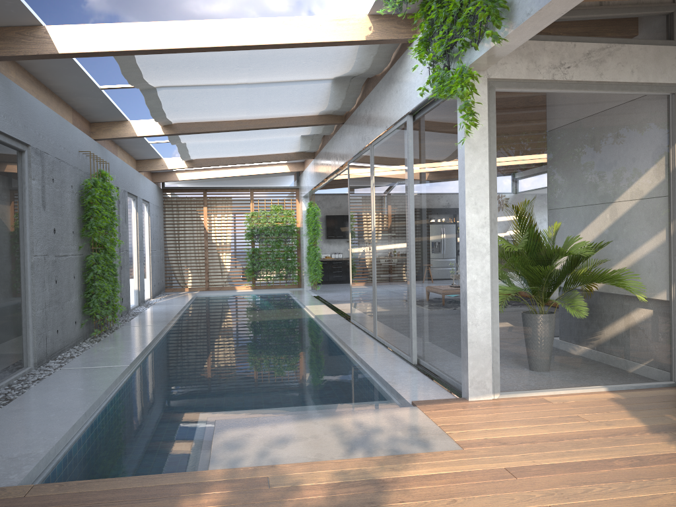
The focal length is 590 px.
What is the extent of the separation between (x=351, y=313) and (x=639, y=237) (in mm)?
5509

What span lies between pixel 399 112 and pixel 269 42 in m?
1.71

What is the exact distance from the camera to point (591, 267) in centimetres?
505

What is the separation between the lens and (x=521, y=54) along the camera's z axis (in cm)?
486

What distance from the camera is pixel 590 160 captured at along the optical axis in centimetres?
503

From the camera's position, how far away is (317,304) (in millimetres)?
12998

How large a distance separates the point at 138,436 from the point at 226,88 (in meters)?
5.26

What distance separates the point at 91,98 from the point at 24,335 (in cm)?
348

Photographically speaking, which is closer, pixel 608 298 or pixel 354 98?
pixel 608 298

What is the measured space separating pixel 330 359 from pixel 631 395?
3384 millimetres

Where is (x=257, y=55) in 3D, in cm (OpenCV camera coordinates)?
(-90, -221, 654)

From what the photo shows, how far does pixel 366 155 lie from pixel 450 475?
5.90 meters

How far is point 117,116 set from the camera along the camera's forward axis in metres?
9.26

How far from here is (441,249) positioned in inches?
224

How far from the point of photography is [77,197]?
8.28m

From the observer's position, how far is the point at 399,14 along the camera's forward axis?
5076mm

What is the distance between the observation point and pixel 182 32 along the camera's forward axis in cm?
566

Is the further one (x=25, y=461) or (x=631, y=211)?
(x=631, y=211)

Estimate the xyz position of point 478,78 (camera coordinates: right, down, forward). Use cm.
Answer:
(109, -137, 457)

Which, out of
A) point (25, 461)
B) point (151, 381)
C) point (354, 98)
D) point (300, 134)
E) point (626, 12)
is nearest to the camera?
point (25, 461)

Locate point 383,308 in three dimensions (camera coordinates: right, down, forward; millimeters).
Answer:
(602, 723, 7677)

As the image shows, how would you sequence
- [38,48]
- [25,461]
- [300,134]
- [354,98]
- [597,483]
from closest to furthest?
[597,483] < [25,461] < [38,48] < [354,98] < [300,134]

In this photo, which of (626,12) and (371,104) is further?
(371,104)
